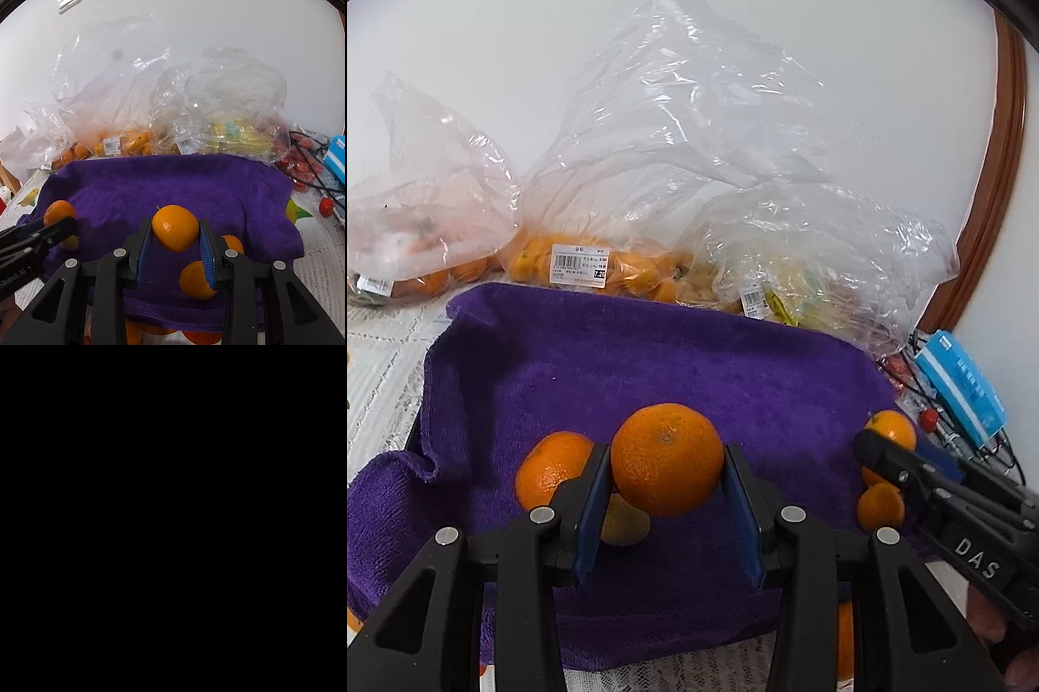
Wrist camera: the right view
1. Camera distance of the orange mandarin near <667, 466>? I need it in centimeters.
9.5 centimeters, roughly.
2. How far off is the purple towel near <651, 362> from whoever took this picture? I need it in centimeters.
23.6 centimeters from the camera.
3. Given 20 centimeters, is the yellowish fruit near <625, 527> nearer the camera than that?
yes
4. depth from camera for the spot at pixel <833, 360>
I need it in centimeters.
Looks like 29.2 centimeters.
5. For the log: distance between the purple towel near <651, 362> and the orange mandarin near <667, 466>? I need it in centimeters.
Straight line: 14.5 centimeters.
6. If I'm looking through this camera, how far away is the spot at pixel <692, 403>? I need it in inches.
I'd say 8.5 inches.
